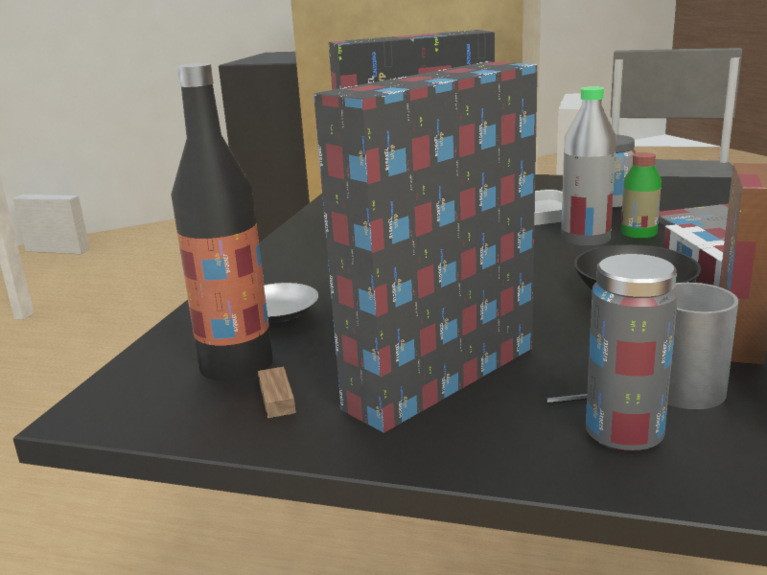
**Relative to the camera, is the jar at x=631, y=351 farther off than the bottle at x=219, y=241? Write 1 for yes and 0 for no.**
0

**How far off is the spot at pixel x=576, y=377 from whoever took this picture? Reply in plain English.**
About 748 millimetres.

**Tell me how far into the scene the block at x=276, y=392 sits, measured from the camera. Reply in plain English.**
It's 718 millimetres away.

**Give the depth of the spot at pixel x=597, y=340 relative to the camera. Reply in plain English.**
The camera is 608 millimetres from the spot at pixel x=597, y=340.

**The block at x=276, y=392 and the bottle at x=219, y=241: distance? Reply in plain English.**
Looks like 149 millimetres.

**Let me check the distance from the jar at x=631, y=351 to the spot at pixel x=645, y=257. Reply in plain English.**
They're about 78 millimetres apart.

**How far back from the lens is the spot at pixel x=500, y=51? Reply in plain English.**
Depth: 2057 millimetres.

